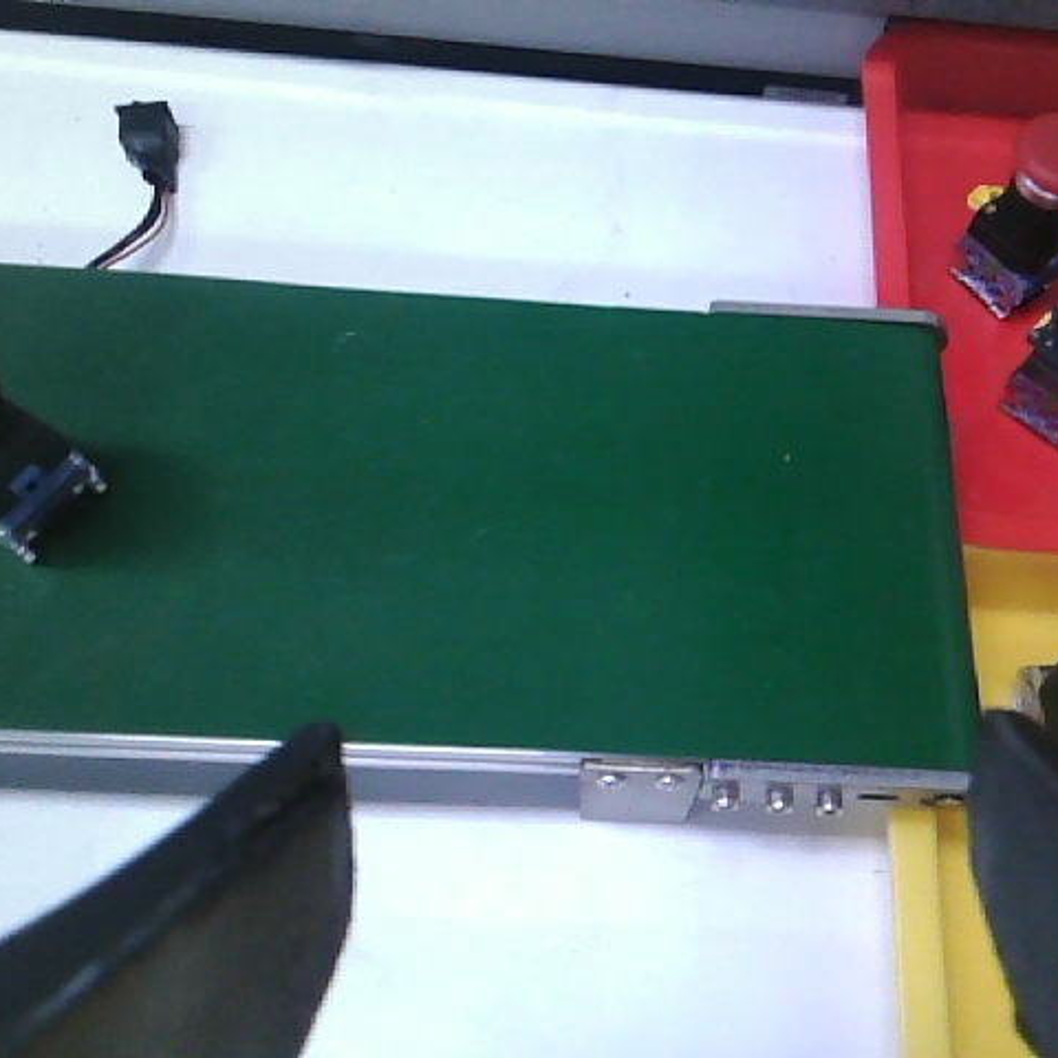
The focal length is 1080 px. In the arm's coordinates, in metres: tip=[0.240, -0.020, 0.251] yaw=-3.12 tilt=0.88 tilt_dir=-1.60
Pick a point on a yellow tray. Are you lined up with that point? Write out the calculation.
Yellow tray: at (1039, 605)
Going straight down, the gripper lands at: (646, 1008)
Gap right in the picture ≈ 0.140 m
Gap up in the picture ≈ 0.126 m
Picture right, in the arm's axes = (cos(yaw), sin(yaw)) = (cos(-3.12), sin(-3.12)) = (-1.000, -0.022)
Picture up, in the arm's axes = (-sin(yaw), cos(yaw)) = (0.022, -1.000)
Move = gap right × picture right + gap up × picture up = 0.140 × (-1.000, -0.022) + 0.126 × (0.022, -1.000) = (-0.137, -0.129) m
Target = tip + move = (0.240, -0.020) + (-0.137, -0.129) = (0.103, -0.149) m
Length of the move = √((-0.137)² + (-0.129)²) = 0.188 m
Lined up (within 0.02 m)? 0.188 ≥ 0.02, so no
